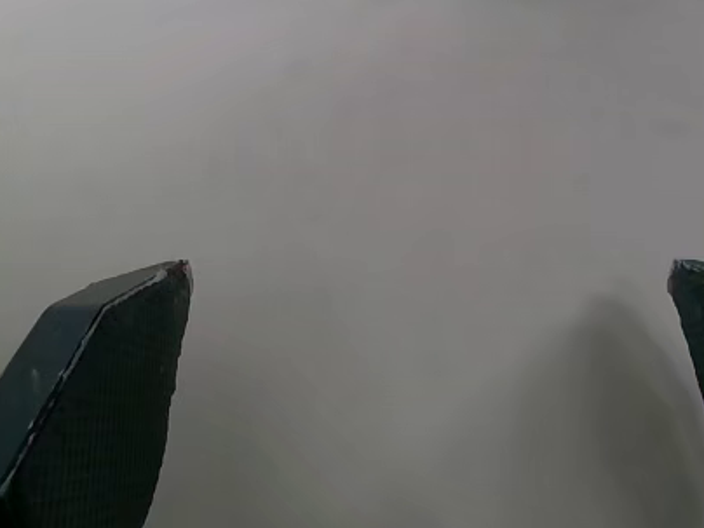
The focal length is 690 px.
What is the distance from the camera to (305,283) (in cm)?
11.7

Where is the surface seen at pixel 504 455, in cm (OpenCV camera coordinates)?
(2.2, 2.7, 9.8)

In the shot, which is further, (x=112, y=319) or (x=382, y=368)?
(x=382, y=368)

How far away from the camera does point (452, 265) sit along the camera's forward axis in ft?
0.39

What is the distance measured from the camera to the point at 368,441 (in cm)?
10.0

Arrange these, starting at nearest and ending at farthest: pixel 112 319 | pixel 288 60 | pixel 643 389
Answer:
1. pixel 112 319
2. pixel 643 389
3. pixel 288 60

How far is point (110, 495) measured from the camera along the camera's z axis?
0.236 ft

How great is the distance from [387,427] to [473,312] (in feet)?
0.08

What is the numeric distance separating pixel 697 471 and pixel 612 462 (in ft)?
0.04

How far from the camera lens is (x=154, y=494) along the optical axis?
8.4cm

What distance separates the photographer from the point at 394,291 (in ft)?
0.38

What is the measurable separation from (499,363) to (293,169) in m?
0.06

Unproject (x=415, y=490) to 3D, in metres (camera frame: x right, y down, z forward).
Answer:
(0.009, 0.031, 0.096)

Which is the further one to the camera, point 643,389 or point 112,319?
point 643,389

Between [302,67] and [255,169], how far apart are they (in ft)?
0.12

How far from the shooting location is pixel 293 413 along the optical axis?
3.99 inches

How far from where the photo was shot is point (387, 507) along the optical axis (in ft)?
0.31

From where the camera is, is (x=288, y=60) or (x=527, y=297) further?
(x=288, y=60)

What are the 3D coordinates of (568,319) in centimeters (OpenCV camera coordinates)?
(3.5, 0.9, 11.1)

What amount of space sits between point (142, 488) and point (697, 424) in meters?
0.08

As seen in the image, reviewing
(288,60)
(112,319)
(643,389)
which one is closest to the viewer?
(112,319)

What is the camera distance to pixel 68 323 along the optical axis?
0.07m

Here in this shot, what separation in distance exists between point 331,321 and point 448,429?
2.5cm
